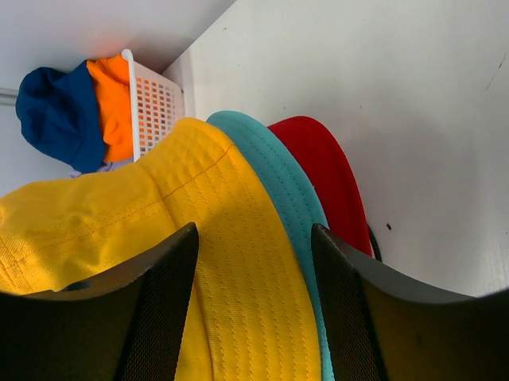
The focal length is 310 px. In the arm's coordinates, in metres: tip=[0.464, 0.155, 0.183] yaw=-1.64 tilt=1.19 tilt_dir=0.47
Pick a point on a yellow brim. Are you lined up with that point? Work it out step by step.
Yellow brim: at (215, 238)
Where the gripper would land if it went straight down: (255, 227)
Gap right in the picture ≈ -0.011 m
Gap up in the picture ≈ -0.005 m
Picture right, in the arm's axes = (cos(yaw), sin(yaw)) = (cos(-1.64), sin(-1.64)) = (-0.069, -0.998)
Picture up, in the arm's axes = (-sin(yaw), cos(yaw)) = (0.998, -0.069)
Move = gap right × picture right + gap up × picture up = -0.011 × (-0.069, -0.998) + (-0.005) × (0.998, -0.069) = (-0.004, 0.011) m
Target = tip + move = (0.464, 0.155) + (-0.004, 0.011) = (0.460, 0.166) m
Length of the move = √((-0.004)² + 0.011²) = 0.012 m
Lined up (within 0.02 m)? 0.012 < 0.02, so yes
